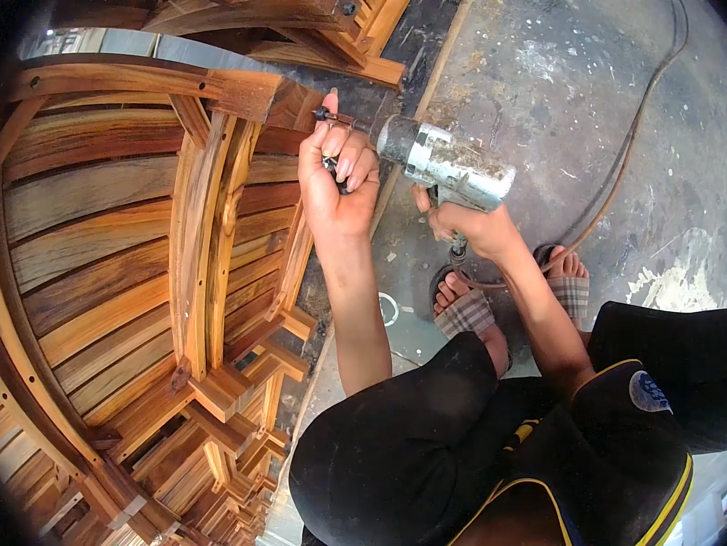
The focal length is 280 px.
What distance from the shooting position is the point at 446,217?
24.8 centimetres

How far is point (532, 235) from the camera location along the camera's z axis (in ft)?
1.489

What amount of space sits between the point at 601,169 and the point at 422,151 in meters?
0.439

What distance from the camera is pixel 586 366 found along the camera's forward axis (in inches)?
10.62

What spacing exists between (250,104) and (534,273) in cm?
33.1

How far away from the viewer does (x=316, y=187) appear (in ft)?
0.799

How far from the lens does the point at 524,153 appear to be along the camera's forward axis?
0.412 metres

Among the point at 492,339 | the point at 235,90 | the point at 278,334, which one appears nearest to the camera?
the point at 235,90

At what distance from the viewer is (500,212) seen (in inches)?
9.55

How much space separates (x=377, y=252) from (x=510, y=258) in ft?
1.121

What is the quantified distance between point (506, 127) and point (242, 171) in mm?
442

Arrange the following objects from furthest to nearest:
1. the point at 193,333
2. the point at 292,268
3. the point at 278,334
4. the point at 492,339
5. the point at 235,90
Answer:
the point at 278,334, the point at 292,268, the point at 492,339, the point at 193,333, the point at 235,90

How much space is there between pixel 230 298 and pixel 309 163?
13.60 inches

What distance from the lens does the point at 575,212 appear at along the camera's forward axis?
0.406 m

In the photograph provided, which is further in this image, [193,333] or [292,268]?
[292,268]

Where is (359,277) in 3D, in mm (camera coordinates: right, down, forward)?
(-4, 4, 284)

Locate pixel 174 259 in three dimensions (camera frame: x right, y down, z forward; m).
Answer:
(-0.241, -0.018, 0.296)

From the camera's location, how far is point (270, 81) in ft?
0.595

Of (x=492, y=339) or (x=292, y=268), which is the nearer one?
(x=492, y=339)

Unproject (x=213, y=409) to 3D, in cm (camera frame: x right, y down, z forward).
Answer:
(-25.8, 22.9, 38.5)

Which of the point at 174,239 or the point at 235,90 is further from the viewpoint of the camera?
the point at 174,239

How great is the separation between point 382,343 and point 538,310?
0.653 feet

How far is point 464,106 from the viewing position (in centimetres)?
42.3
